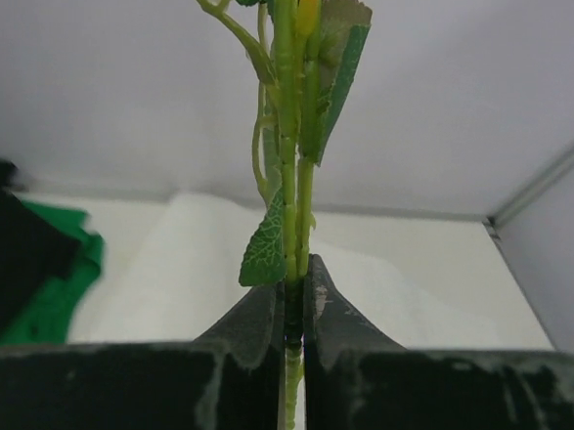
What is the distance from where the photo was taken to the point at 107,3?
38.6 centimetres

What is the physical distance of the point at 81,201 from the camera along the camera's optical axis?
53.9cm

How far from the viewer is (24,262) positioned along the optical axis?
0.403 metres

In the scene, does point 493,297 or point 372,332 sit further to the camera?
point 493,297

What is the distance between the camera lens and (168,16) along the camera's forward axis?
1.333ft

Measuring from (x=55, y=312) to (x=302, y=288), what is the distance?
15.79 inches

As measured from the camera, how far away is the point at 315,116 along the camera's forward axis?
0.335 ft

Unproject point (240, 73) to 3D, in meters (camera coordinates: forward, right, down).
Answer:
(0.474, -0.052, -0.158)

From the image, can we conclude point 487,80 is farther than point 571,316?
No

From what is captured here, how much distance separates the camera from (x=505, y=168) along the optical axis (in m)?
0.730

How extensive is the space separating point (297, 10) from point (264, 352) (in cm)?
7.2

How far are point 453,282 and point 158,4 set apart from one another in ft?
1.894

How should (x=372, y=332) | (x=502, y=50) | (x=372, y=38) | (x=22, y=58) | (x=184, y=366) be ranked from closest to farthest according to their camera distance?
(x=184, y=366)
(x=372, y=332)
(x=22, y=58)
(x=372, y=38)
(x=502, y=50)

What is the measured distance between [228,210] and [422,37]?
1.104ft

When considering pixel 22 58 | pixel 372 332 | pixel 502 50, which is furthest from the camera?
pixel 502 50

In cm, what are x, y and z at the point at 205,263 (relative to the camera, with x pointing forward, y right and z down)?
(54.1, -10.2, 6.1)

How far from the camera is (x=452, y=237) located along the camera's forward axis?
2.483ft

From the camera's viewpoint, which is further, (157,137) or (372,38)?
(157,137)

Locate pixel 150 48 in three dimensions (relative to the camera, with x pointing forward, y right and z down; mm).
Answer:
(429, -138, -169)

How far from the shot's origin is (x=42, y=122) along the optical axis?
0.475 metres

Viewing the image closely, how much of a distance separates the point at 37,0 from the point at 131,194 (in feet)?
0.846

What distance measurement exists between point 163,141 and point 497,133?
1.635ft

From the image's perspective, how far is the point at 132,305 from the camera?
0.477 m
